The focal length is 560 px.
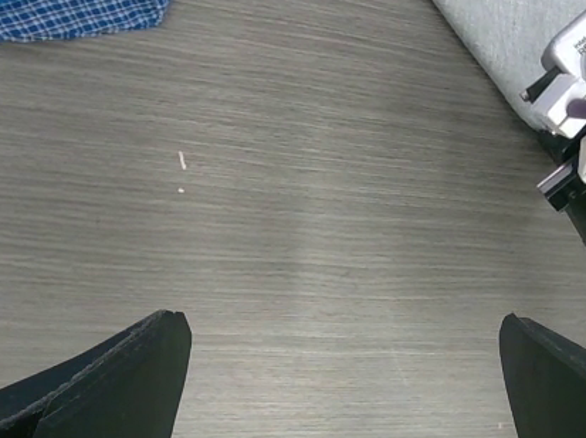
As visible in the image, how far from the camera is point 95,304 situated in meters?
0.329

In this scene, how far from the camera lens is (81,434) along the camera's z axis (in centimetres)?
9.1

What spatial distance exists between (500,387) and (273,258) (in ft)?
0.598

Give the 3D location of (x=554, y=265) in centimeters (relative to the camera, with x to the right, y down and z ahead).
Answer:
(18.6, 3.3, 37.8)

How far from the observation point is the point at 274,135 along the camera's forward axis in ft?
1.151

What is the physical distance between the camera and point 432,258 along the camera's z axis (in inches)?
14.34

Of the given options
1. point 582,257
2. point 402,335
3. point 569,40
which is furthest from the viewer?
point 582,257

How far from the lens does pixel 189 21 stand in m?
0.345

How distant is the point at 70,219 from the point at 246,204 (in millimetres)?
99

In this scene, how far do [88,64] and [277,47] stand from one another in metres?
0.109

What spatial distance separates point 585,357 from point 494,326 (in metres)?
0.286

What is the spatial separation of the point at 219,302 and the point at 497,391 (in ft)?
0.656

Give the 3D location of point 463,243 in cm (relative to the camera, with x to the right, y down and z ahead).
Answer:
(11.5, 1.6, 36.8)

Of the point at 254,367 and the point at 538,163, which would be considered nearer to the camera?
the point at 254,367

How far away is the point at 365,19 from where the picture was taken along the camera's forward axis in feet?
1.193

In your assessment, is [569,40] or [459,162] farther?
[459,162]

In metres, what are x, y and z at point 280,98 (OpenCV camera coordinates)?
(-0.007, -0.074, 0.352)

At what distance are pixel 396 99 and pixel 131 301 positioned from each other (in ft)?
0.679

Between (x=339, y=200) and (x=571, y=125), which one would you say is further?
(x=339, y=200)

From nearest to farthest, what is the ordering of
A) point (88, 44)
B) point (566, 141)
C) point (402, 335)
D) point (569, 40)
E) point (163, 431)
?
point (163, 431)
point (569, 40)
point (566, 141)
point (88, 44)
point (402, 335)

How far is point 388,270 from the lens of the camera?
35.9cm

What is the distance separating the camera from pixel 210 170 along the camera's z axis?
0.343 meters

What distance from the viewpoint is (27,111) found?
0.328 m
